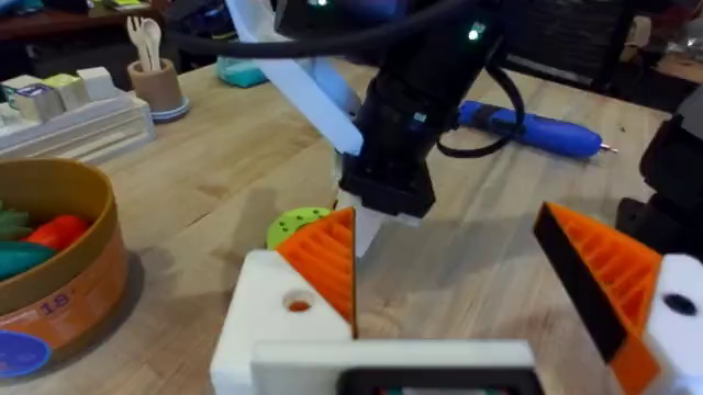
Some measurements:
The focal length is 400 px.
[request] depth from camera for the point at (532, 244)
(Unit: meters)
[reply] 0.431 meters or so.
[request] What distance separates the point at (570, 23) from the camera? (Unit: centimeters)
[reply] I'd say 143.5 centimeters.
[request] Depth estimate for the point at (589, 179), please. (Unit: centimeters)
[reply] Around 54.7 centimeters.
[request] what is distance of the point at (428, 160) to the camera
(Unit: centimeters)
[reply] 54.7 centimeters, roughly.
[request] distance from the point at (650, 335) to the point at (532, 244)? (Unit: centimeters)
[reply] Approximately 35.0 centimeters.
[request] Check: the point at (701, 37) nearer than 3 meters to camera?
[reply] yes
